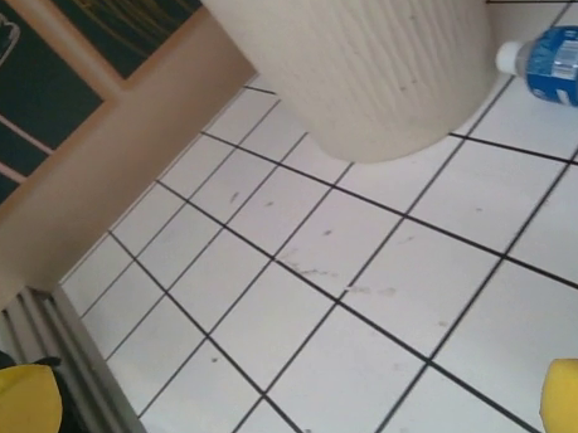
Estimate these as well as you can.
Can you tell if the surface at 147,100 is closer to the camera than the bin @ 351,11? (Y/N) N
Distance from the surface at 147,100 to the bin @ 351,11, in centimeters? 48.2 cm
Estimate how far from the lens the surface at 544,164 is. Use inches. 16.2 in
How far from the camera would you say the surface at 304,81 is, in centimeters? 44.2 cm
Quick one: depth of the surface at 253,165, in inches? 24.7 in
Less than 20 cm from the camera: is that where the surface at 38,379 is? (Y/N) Y
